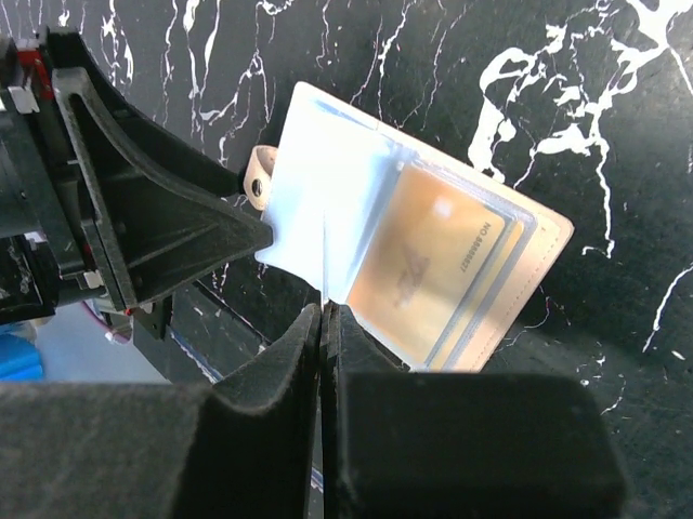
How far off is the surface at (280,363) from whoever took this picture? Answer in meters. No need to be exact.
Roughly 0.09 meters.
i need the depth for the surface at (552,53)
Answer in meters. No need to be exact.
Roughly 0.16 meters.
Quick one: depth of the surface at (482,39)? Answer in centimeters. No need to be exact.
Roughly 17 centimeters.
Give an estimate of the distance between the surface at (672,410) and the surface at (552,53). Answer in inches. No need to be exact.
Roughly 6 inches.
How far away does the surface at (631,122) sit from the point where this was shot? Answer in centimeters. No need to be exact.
Roughly 15 centimeters.
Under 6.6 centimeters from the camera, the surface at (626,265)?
No.
